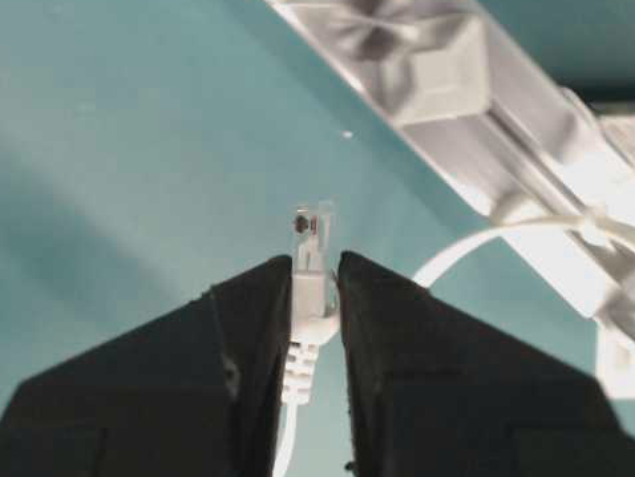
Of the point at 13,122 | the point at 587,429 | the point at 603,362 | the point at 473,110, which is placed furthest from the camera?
the point at 13,122

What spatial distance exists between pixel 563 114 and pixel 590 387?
10.5 cm

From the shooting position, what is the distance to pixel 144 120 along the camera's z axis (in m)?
0.22

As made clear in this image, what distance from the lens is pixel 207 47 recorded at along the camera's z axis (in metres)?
0.21

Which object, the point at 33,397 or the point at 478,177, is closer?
the point at 33,397

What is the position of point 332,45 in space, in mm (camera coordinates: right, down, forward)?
(3, -39, 177)

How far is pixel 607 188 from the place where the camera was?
0.18 meters

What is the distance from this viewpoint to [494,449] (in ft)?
0.25

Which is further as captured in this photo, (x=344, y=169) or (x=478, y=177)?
(x=344, y=169)

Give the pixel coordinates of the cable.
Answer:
(304,343)

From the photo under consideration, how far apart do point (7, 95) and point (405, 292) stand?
141 mm

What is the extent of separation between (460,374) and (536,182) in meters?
0.10

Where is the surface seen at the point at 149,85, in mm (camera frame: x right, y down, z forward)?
(-42, -38, 216)

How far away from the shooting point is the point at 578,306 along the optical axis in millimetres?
196

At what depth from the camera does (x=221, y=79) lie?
214mm

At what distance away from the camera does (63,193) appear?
224 mm

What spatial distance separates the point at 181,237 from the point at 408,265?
0.06 metres

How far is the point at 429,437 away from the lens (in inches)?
3.08
